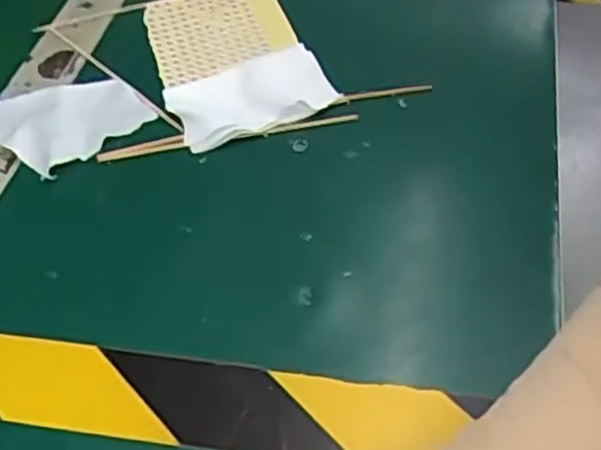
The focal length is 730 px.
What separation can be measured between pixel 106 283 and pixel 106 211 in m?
0.05

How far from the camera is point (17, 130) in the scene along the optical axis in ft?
1.44

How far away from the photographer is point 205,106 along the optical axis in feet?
1.41

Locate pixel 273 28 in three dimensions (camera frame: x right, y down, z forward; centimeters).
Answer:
(-1.8, -13.0, 48.3)

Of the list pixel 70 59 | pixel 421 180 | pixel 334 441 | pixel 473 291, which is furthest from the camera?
pixel 70 59

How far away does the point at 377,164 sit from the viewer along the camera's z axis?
408 millimetres

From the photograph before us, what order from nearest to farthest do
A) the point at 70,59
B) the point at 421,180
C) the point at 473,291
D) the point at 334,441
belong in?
the point at 334,441 < the point at 473,291 < the point at 421,180 < the point at 70,59

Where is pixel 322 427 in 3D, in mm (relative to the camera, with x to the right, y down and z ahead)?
(9, 84, 314)

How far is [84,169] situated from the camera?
42.5cm

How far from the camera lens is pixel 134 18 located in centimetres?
51.9

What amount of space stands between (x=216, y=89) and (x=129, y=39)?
110 millimetres

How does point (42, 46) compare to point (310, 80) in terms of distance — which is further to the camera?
point (42, 46)

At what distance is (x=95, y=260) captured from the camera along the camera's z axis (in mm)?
384

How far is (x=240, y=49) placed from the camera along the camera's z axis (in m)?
0.47

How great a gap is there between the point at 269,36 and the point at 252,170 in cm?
11.5

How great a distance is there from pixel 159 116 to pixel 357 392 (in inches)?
8.37

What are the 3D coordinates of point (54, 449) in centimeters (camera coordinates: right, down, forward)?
(-10.2, 9.3, 32.5)

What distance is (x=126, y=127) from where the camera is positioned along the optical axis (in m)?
0.44

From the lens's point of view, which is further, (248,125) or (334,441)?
(248,125)

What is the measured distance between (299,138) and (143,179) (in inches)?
3.50

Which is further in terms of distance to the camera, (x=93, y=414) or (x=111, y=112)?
(x=111, y=112)

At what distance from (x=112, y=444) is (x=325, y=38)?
339mm

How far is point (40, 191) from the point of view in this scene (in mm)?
422
